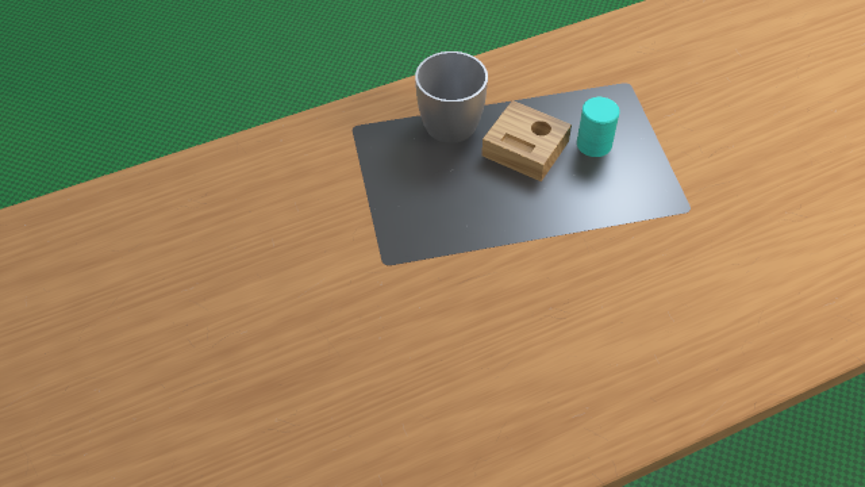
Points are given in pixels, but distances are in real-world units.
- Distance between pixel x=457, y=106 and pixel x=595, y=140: 161 mm
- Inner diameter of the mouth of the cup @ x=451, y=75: 76 mm
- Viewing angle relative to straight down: 37 deg
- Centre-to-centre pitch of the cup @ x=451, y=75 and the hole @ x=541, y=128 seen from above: 107 mm
